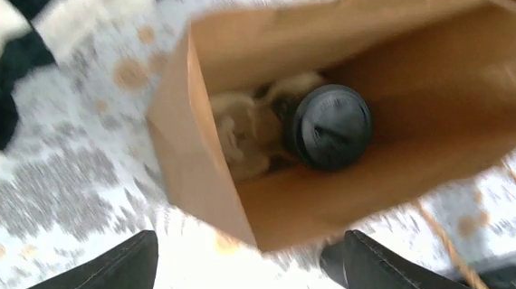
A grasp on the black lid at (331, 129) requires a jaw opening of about 8.3 centimeters.
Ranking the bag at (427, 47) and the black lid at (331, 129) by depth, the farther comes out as the black lid.
